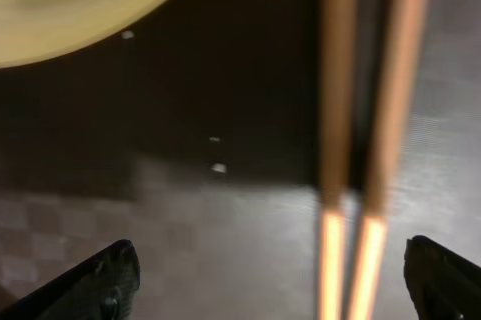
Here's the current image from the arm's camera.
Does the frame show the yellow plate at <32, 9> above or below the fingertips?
Above
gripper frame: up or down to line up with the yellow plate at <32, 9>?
Up
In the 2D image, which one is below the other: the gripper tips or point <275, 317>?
Point <275, 317>
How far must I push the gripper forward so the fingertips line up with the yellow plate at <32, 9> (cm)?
Around 2.5 centimeters
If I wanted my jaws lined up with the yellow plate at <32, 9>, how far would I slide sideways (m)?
Left: 0.064 meters
